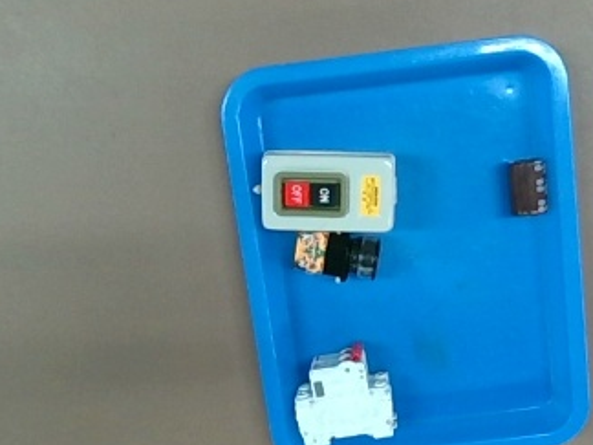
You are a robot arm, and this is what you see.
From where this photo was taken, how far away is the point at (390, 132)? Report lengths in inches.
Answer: It's 22.4 in away.
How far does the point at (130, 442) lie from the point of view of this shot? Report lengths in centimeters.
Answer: Somewhere near 63.5 cm.
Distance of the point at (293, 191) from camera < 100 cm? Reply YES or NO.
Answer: YES
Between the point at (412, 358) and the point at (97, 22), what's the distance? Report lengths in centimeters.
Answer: ~37.2 cm
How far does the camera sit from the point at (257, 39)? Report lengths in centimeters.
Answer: The camera is 56.9 cm from the point at (257, 39).
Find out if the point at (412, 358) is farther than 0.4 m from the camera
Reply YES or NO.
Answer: YES
